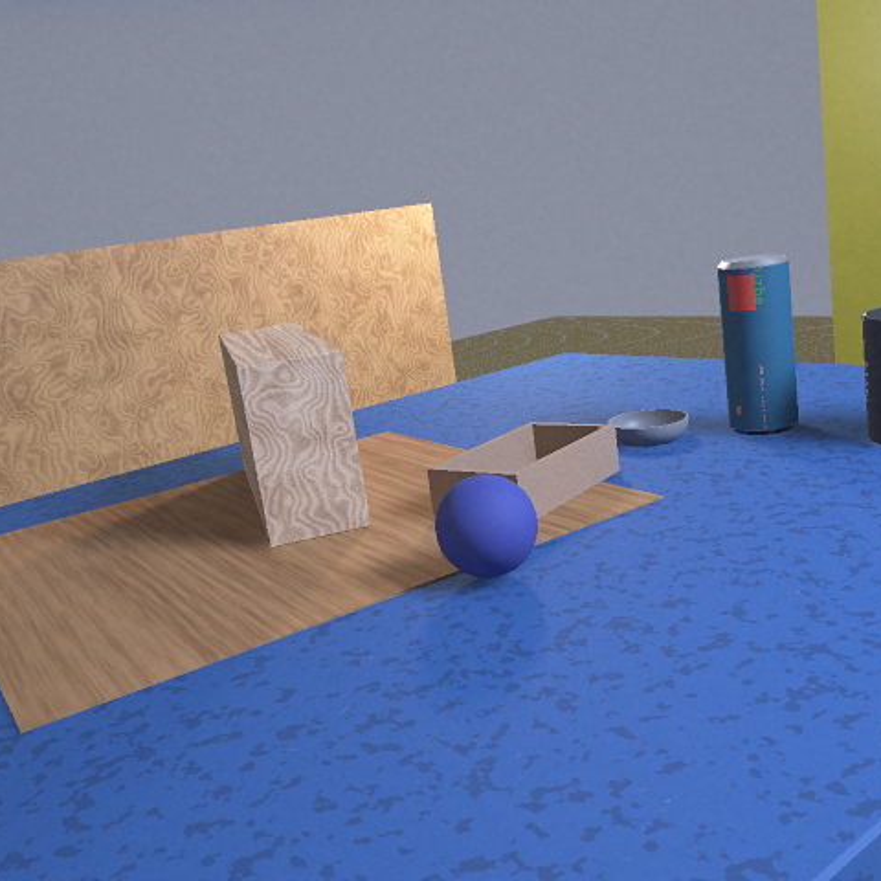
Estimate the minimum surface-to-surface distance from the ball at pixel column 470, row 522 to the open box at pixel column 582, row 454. approx. 50 millimeters
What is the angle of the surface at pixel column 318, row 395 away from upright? approx. 0 degrees
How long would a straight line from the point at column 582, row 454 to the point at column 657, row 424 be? approx. 166 millimeters
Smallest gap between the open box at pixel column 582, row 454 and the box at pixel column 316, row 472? approx. 43 millimeters
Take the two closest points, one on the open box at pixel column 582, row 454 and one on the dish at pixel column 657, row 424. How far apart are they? approx. 58 millimeters
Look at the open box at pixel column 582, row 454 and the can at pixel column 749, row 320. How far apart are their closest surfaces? approx. 120 millimeters
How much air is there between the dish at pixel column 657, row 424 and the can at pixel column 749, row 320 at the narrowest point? approx. 31 millimeters
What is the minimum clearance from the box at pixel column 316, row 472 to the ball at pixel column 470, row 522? approx. 115 millimeters
